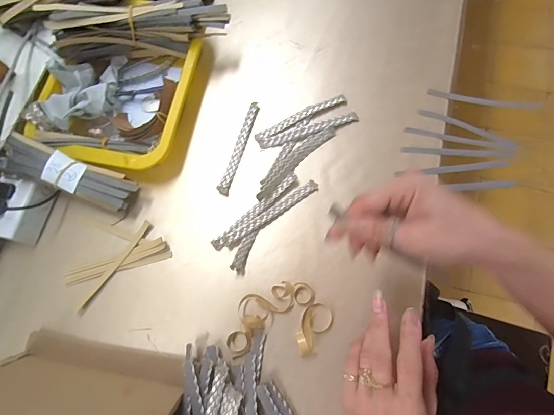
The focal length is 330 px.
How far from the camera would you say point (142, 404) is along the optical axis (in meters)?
0.313

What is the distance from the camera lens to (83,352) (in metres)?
0.375

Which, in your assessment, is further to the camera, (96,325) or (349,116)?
(349,116)

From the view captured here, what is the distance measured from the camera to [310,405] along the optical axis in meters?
0.357

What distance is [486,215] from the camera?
0.248 m

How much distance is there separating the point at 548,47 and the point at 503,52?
9.63 inches

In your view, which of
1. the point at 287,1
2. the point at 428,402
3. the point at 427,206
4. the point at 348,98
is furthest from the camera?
the point at 287,1

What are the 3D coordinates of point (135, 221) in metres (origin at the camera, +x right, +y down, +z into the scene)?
(-0.182, 0.018, 0.428)

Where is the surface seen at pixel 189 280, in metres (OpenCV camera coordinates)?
(-0.106, 0.088, 0.399)

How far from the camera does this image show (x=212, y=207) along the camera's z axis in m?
0.425

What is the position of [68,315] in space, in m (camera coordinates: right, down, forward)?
(-0.248, 0.129, 0.394)

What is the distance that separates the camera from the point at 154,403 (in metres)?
0.315

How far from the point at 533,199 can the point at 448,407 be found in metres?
1.044

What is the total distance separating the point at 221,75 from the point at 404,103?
259 millimetres

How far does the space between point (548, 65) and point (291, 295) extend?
1.481m

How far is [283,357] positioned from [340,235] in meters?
0.181

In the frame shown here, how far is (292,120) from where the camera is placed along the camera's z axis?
0.448m

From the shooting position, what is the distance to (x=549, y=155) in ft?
3.661

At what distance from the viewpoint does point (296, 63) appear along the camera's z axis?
1.578 feet

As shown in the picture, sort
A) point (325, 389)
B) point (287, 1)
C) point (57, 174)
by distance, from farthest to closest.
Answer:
point (287, 1)
point (57, 174)
point (325, 389)

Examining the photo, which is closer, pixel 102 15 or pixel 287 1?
pixel 102 15

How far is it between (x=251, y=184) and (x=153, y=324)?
20.5 cm

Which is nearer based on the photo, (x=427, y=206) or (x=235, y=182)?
(x=427, y=206)
